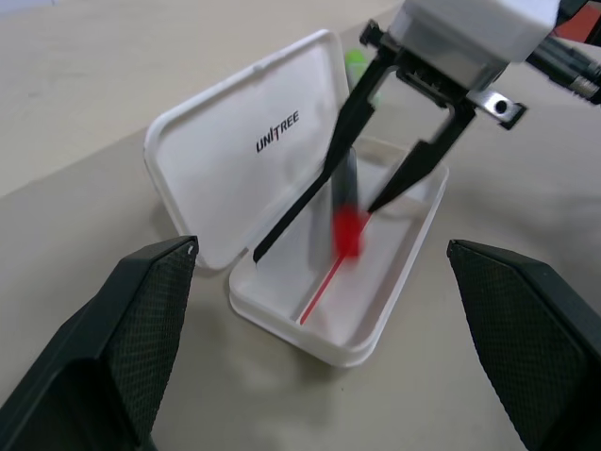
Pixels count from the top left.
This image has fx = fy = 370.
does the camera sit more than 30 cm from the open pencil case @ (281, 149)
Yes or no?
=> no
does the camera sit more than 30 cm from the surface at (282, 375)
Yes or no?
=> no
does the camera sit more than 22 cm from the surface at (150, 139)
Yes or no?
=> no
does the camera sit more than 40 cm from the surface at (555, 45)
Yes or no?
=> no
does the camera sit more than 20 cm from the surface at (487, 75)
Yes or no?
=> no
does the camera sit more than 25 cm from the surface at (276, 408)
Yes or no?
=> no
